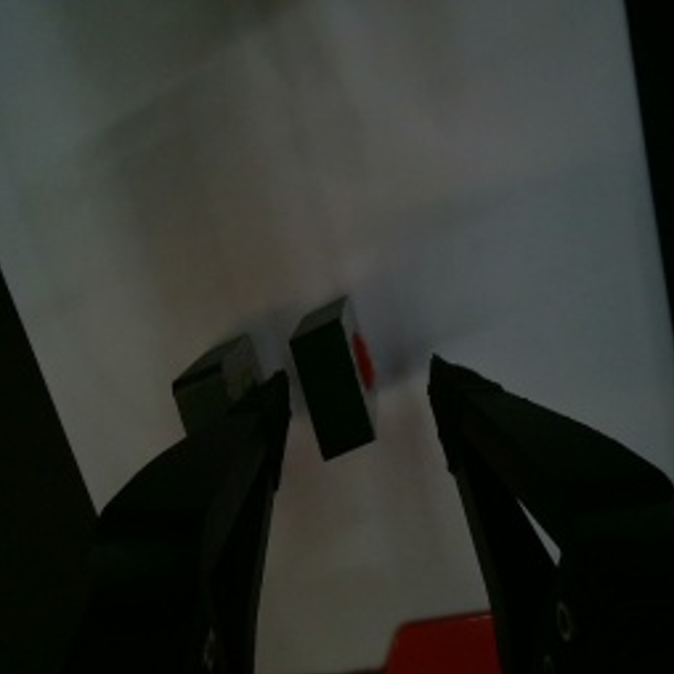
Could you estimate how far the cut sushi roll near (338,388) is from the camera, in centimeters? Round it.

15

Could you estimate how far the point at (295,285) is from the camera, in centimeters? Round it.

19

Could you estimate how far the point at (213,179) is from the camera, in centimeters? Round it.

19

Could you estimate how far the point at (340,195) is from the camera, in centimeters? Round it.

18

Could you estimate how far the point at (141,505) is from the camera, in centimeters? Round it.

7

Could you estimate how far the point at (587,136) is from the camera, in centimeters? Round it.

17

